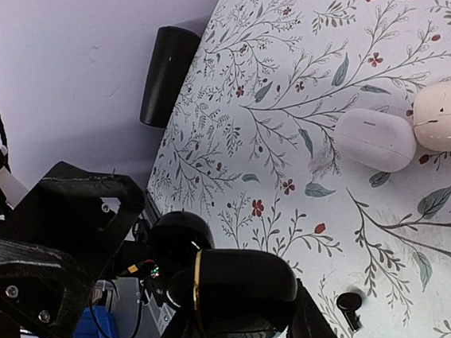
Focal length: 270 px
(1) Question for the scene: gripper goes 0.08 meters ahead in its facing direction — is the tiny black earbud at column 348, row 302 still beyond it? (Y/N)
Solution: N.
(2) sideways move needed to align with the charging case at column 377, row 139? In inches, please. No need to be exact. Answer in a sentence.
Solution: The left/right gap between the gripper fingers and the charging case at column 377, row 139 measures 3 inches right.
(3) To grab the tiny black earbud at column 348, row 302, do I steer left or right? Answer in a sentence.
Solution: Compared with the jaws, the tiny black earbud at column 348, row 302 is off to the right.
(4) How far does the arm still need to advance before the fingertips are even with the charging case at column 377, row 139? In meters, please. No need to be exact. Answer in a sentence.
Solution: Counting only the direction the gripper points, the charging case at column 377, row 139 is ahead of the jaw tips by 0.09 meters.
